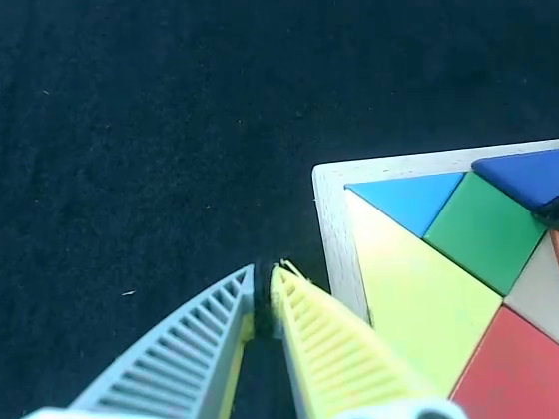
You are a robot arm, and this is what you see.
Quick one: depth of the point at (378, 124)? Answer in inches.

7.7 in

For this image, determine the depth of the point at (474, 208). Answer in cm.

18.2 cm

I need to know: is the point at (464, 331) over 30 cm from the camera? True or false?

False

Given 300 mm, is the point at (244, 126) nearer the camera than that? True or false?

True

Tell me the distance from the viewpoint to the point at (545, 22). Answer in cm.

22.1 cm

